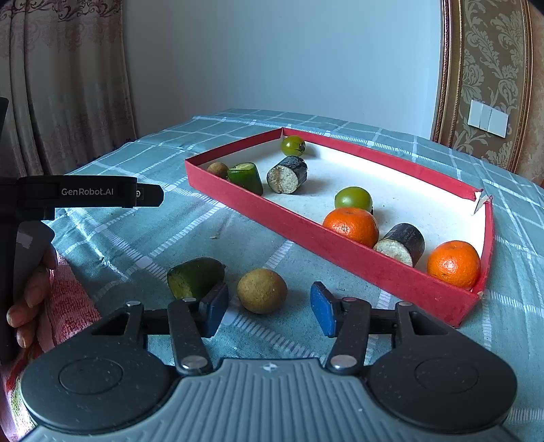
Camera-to-point at (417, 141) range? Report lengths in mm. -> 488 millimetres
Camera-to-point at (313, 343) range? Report lengths in mm. -> 141 millimetres
Camera-to-point at (170, 37) range? Report lengths in mm. -> 762 millimetres
Camera-to-point at (197, 306) range? Report lengths in mm. -> 95 millimetres
Camera-to-point at (404, 381) range? Report lengths in mm. -> 45 millimetres
Camera-to-point at (327, 184) range? Report lengths in mm. -> 297 millimetres
Could you estimate how far the point at (233, 281) is from the camera? Report lengths in mm. -> 182 millimetres
